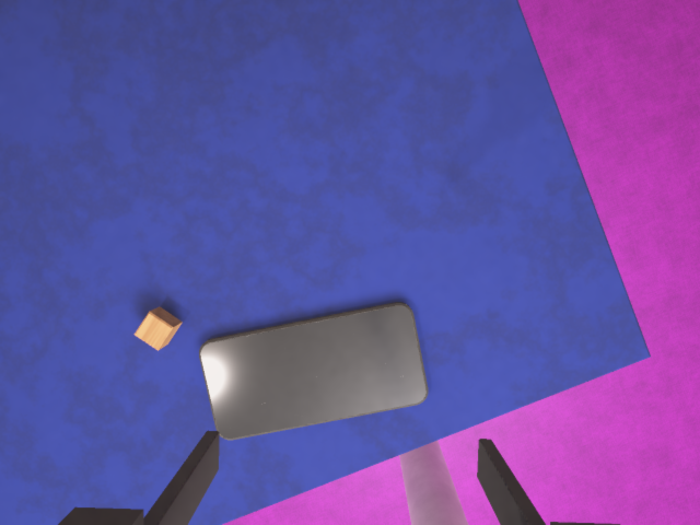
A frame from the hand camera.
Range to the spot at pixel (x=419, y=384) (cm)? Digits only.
35.0

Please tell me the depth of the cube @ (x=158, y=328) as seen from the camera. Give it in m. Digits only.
0.337

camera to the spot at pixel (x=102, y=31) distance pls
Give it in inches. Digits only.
13.4

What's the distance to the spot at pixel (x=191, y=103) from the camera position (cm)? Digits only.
34.3

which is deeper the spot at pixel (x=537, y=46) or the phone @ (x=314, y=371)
spot at pixel (x=537, y=46)

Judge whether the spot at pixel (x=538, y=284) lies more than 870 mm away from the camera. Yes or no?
No.

